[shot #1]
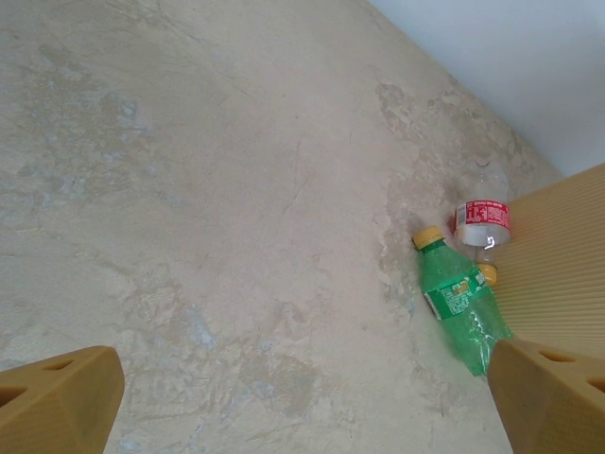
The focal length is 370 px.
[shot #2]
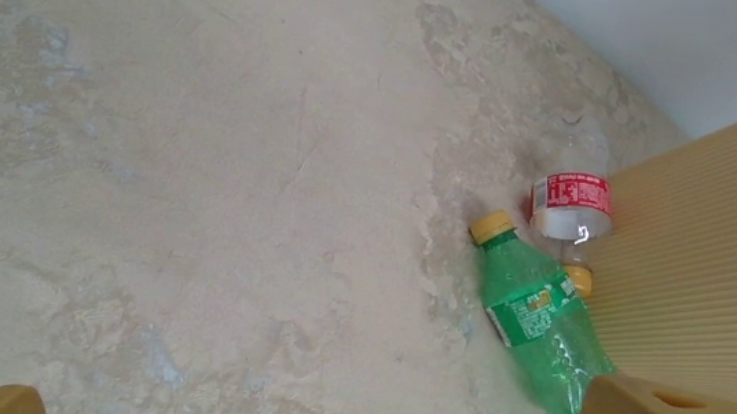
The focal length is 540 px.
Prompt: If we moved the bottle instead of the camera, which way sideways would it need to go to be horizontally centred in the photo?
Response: left

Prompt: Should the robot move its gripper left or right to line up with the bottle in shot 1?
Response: right

